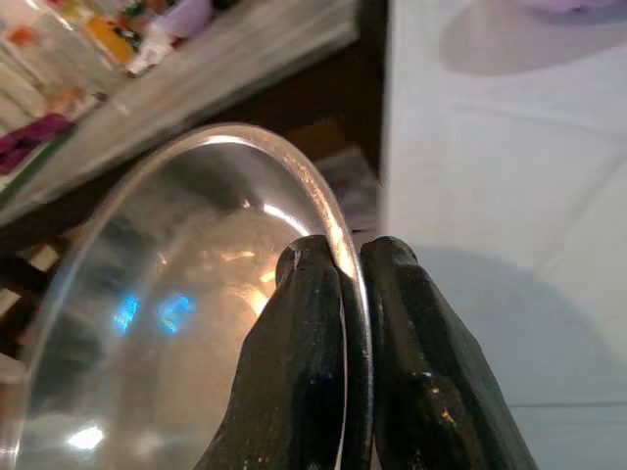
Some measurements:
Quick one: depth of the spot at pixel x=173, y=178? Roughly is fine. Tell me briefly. Roughly 17 cm from the viewpoint.
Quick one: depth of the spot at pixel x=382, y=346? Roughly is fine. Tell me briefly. Roughly 7 cm from the viewpoint.
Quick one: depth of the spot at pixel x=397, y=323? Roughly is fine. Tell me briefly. Roughly 7 cm from the viewpoint.
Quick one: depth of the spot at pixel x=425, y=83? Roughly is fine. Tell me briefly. Roughly 25 cm from the viewpoint.
